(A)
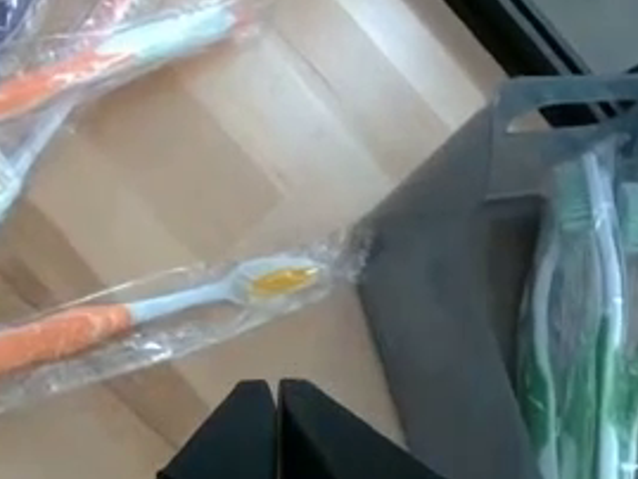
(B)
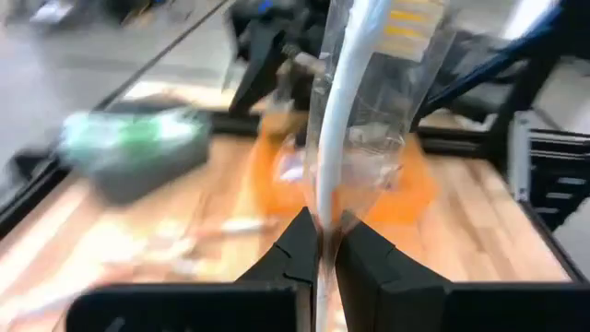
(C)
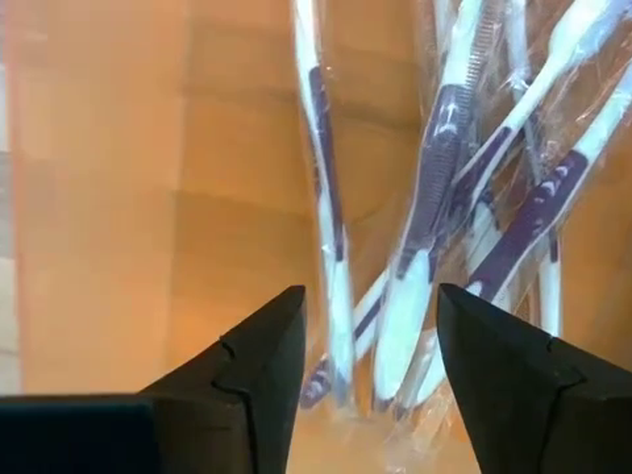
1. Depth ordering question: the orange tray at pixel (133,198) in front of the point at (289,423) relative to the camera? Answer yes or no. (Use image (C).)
No
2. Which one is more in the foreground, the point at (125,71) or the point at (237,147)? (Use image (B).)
Looks like the point at (237,147).
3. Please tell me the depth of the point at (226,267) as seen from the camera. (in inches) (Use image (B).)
Somewhere near 14.1 inches.
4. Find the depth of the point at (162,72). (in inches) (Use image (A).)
It's 10.5 inches away.
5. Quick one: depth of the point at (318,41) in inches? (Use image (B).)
It's 9.7 inches away.
